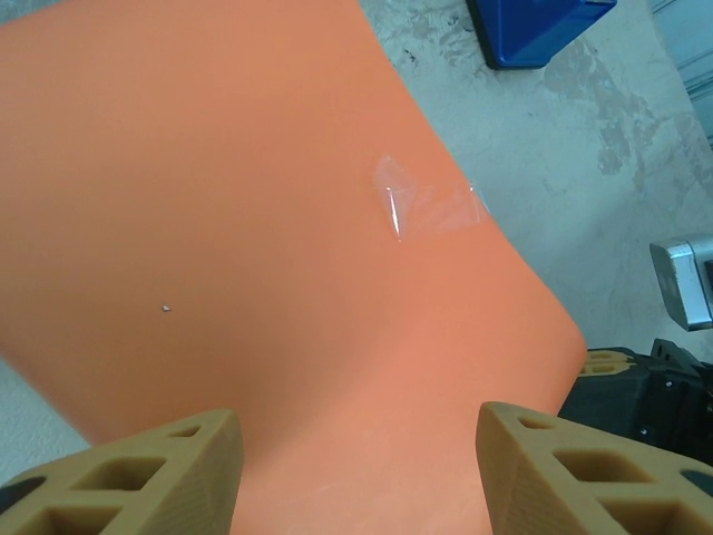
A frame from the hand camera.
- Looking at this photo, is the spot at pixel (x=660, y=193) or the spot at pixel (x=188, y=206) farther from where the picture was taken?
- the spot at pixel (x=660, y=193)
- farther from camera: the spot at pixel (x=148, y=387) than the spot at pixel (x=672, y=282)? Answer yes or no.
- no
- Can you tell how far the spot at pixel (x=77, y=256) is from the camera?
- 106 millimetres
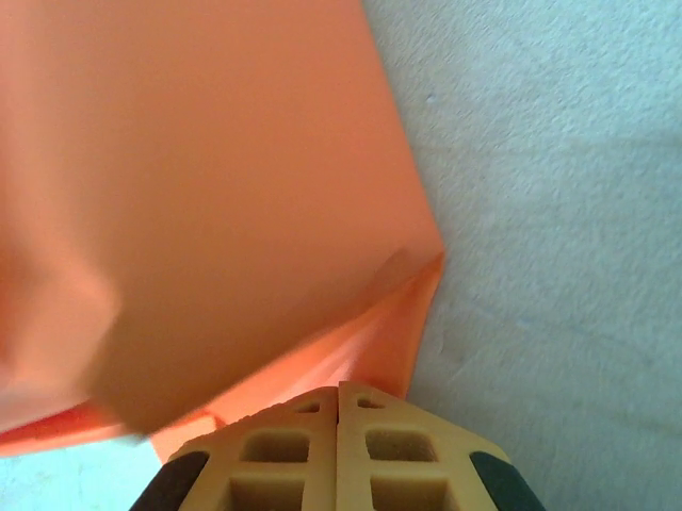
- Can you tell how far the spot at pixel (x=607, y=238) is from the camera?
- 69 millimetres
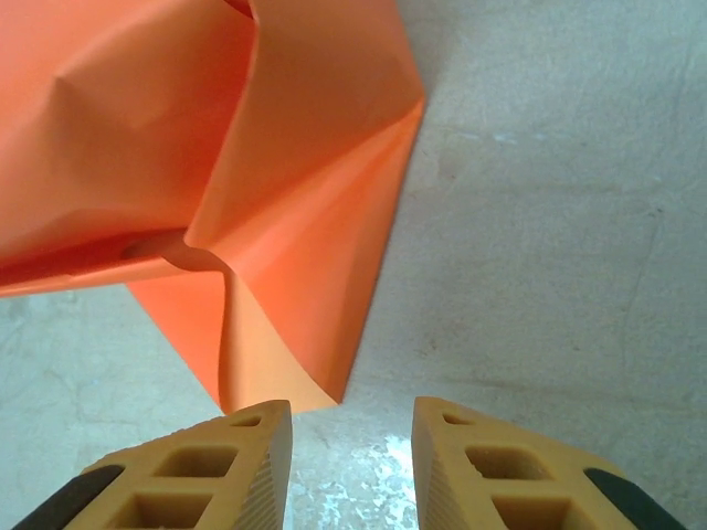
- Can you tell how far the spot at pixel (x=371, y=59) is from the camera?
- 100 millimetres
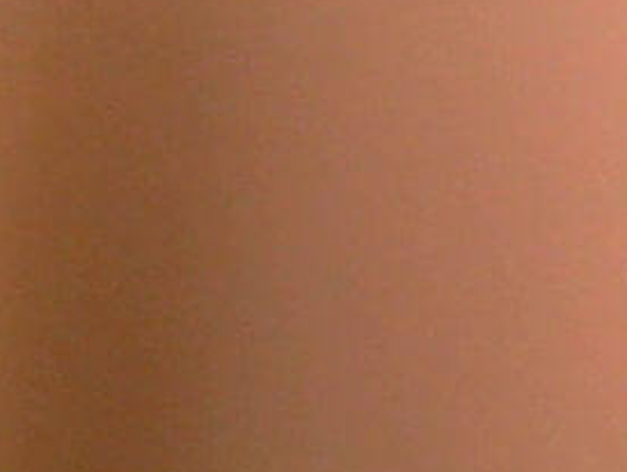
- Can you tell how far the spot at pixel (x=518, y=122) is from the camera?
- 63 millimetres
